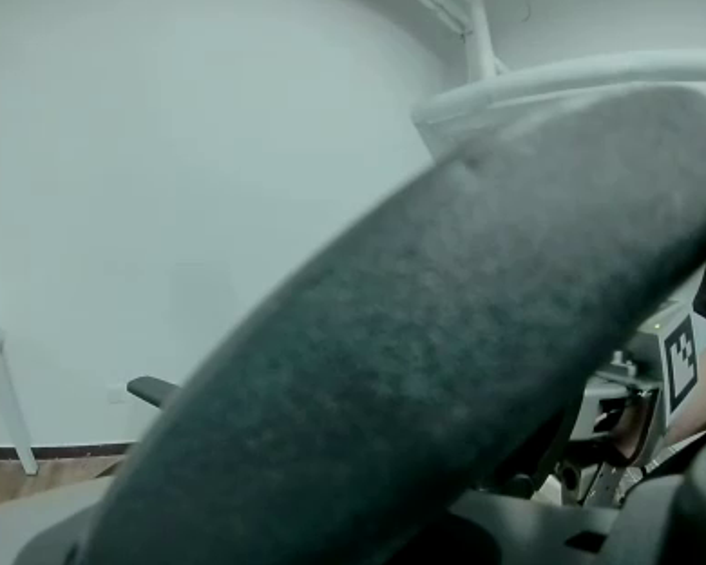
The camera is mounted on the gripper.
1. i need the depth for point <207, 239>
I'd say 40.1 in.
2. Judging by depth only, is point <265, 158> nearer to the viewer than point <53, 254>? (Y/N)
N
3. Depth reading at point <102, 171>?
Looks like 28.7 in.
4. Please tell me the depth of point <323, 221> as seen from the camera.
About 53.4 in from the camera.
